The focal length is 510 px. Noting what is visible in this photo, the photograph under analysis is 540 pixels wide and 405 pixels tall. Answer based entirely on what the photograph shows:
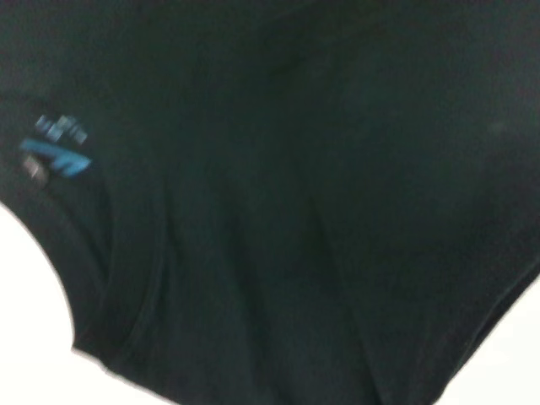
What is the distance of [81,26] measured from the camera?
0.953 feet

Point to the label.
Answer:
[55,148]

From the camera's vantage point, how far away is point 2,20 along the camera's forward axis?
0.983ft

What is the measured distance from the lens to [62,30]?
0.29 m

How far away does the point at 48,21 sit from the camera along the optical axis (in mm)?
294
